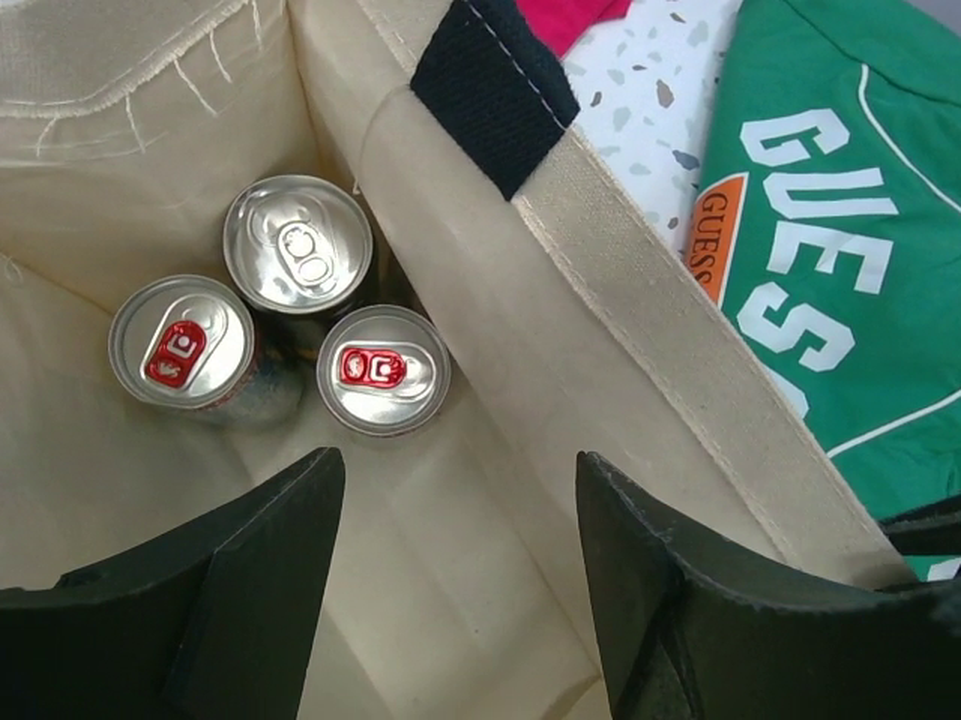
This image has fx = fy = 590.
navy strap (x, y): (x=496, y=83)
